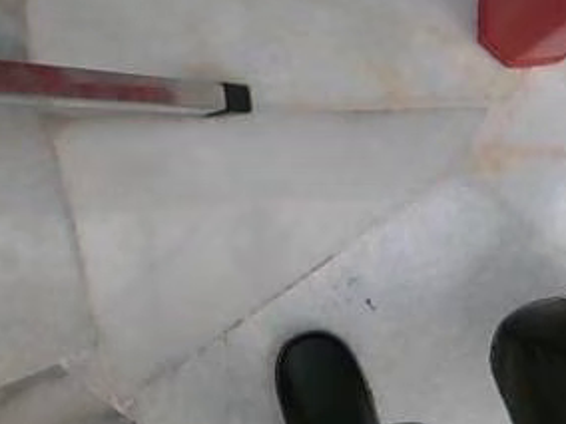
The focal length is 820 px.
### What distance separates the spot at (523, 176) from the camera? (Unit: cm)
65.0 cm

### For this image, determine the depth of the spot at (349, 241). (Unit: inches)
25.4 in

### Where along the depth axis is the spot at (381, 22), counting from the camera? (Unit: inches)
25.5 in

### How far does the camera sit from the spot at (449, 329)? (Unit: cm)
64.6 cm

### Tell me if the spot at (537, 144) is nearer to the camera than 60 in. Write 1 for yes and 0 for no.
1

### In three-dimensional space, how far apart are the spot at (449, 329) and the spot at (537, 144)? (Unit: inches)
6.2 in

